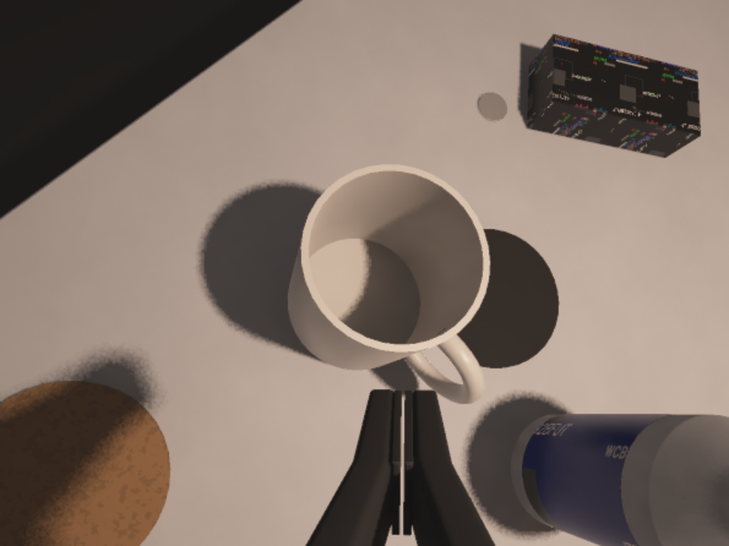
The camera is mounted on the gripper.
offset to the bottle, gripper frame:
Right 100 mm / down 75 mm / forward 55 mm.
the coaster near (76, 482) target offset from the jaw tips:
Left 163 mm / down 118 mm / forward 96 mm.
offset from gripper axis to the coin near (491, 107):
Right 59 mm / up 38 mm.
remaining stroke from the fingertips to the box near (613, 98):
281 mm.
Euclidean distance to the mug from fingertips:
207 mm.
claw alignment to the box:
Right 137 mm / up 46 mm.
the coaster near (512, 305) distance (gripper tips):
231 mm.
